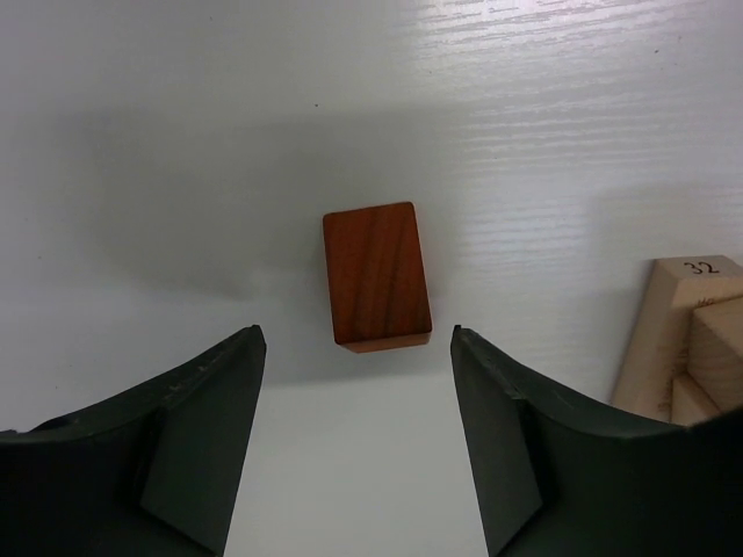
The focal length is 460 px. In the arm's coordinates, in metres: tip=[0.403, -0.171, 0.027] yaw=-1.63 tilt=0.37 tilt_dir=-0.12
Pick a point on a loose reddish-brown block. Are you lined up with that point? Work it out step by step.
Loose reddish-brown block: pixel (374, 275)
Spot straight below the gripper: (355, 335)
Error right in the picture ≈ 0.007 m
Error up in the picture ≈ 0.022 m
Picture right, in the arm's axes = (cos(yaw), sin(yaw)) = (cos(-1.63), sin(-1.63)) = (-0.059, -0.998)
Picture up, in the arm's axes = (-sin(yaw), cos(yaw)) = (0.998, -0.059)
Move = error right · picture right + error up · picture up = 0.007 · (-0.059, -0.998) + 0.022 · (0.998, -0.059) = (0.022, -0.008) m
New position = tip + move = (0.403, -0.171) + (0.022, -0.008) = (0.425, -0.179) m
Length of the move = √(0.022² + (-0.008)²) = 0.023 m
Lined up (within 0.02 m)? 0.023 ≥ 0.02, so no
